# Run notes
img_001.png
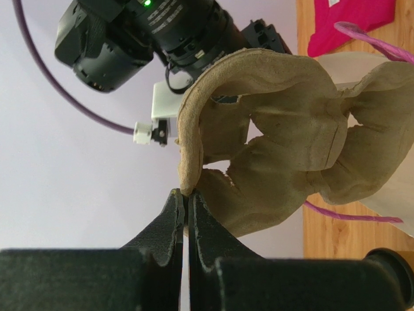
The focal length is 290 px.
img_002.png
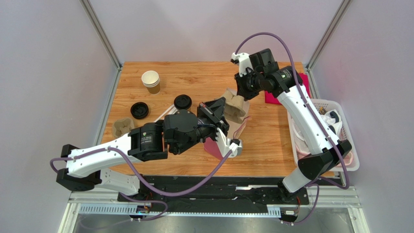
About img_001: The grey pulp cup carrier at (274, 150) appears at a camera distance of 167 mm.
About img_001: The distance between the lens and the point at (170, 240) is 80 mm.
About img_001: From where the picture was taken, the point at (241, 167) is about 170 mm away.
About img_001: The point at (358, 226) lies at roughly 631 mm from the camera.
